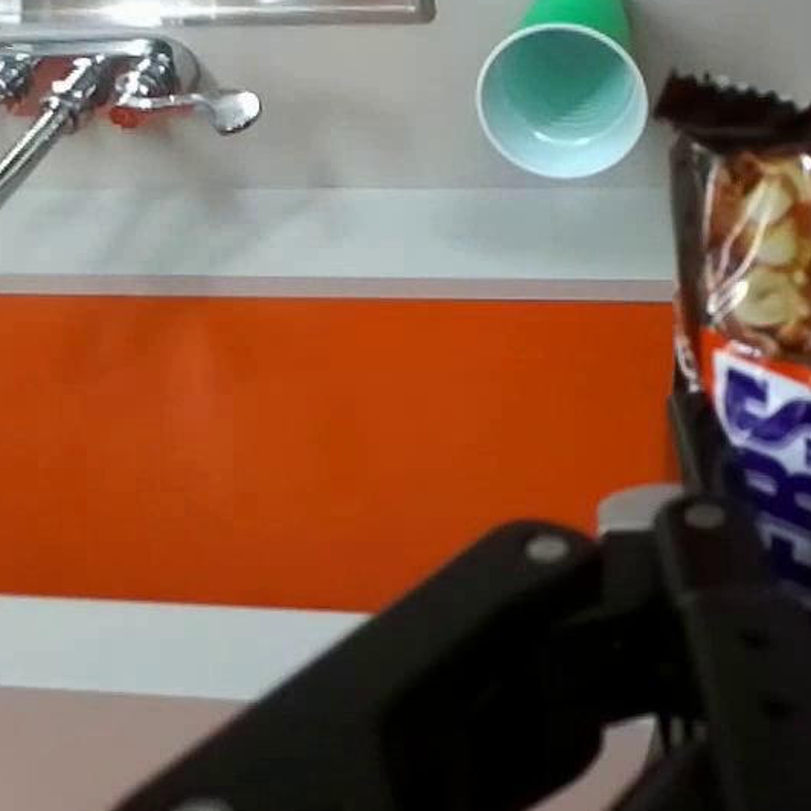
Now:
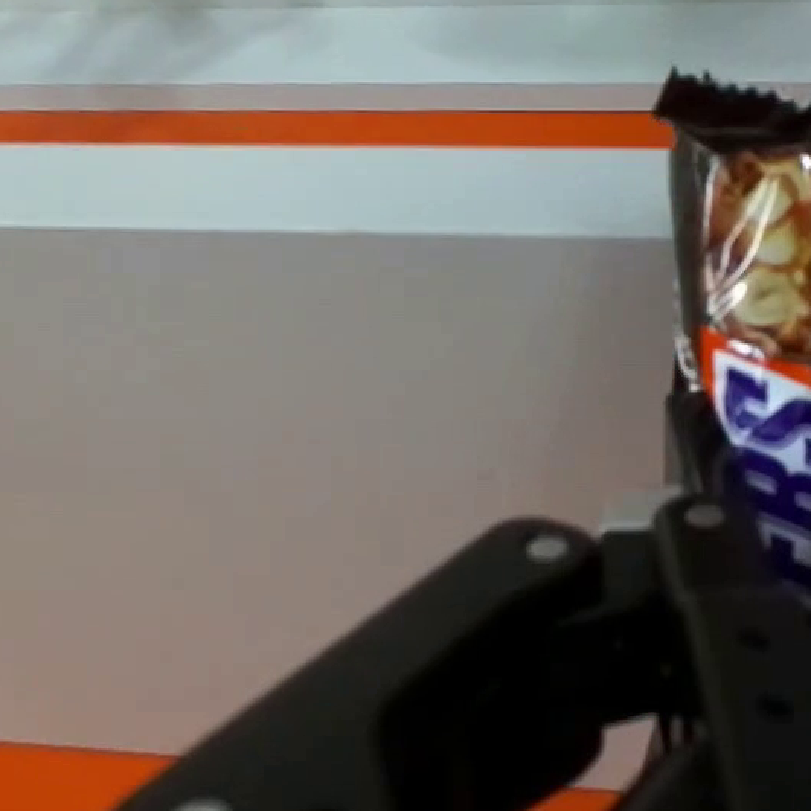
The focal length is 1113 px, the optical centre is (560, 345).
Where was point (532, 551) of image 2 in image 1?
on the gripper
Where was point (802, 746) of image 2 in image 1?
on the gripper
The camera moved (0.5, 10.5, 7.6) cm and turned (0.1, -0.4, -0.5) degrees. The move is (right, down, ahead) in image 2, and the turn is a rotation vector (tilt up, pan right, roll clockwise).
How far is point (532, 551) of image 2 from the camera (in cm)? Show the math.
In image 1: it moves with the camera, so can't triangulate
Estimated depth ≈ 11.9 cm
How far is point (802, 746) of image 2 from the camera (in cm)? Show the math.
In image 1: it moves with the camera, so can't triangulate
Estimated depth ≈ 8.3 cm
